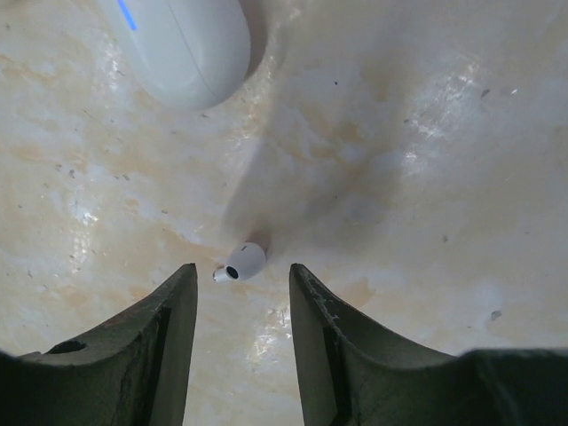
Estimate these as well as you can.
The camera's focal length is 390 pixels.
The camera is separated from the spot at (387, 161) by 0.14 meters.
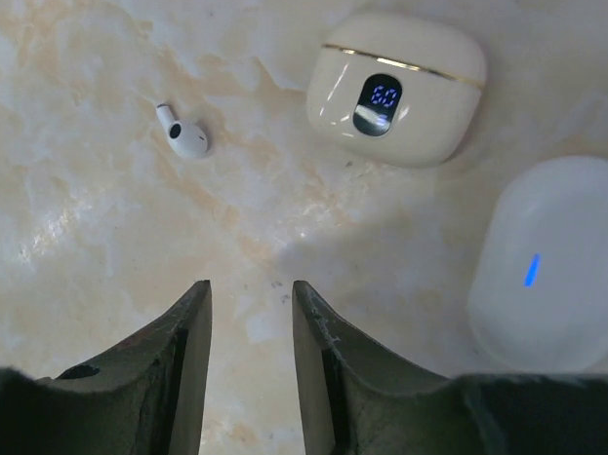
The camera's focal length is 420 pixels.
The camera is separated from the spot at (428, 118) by 0.13 meters.
